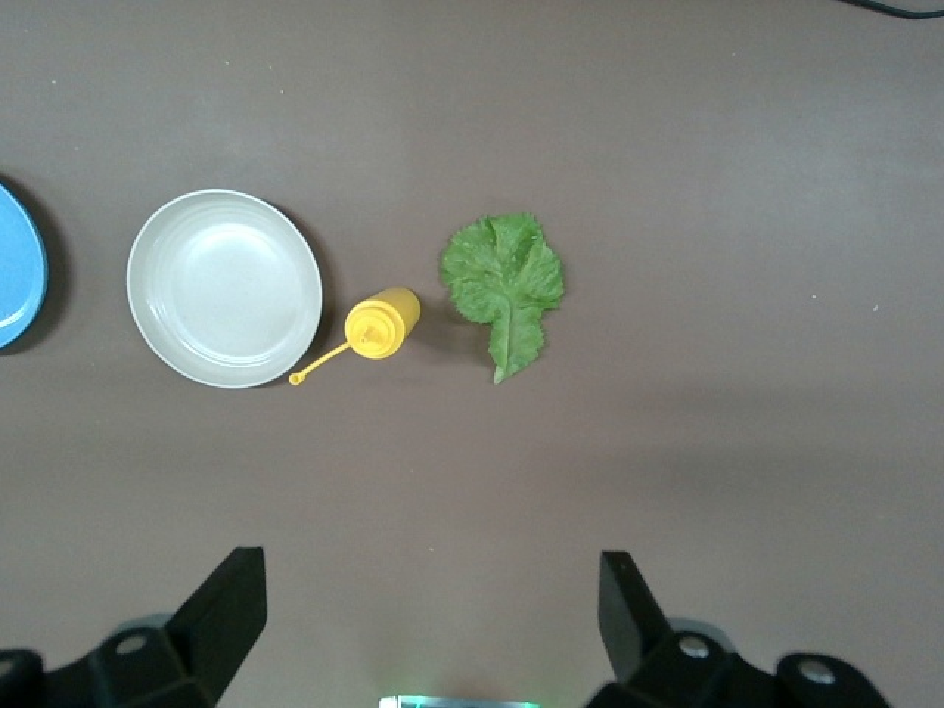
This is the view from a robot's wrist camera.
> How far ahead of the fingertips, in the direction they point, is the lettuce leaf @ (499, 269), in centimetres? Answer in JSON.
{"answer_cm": 41}
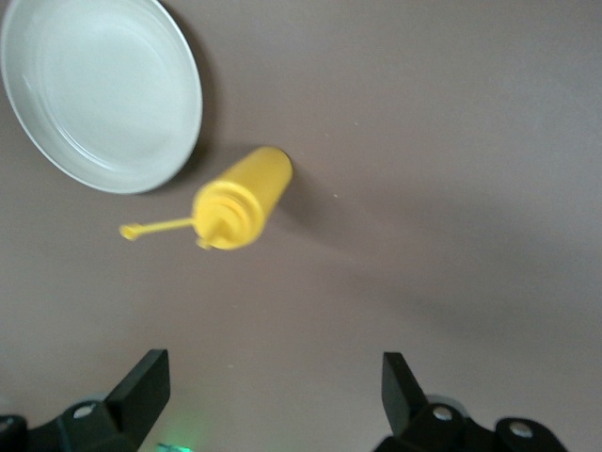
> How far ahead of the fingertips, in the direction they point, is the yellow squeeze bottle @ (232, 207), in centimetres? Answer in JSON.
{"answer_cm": 7}
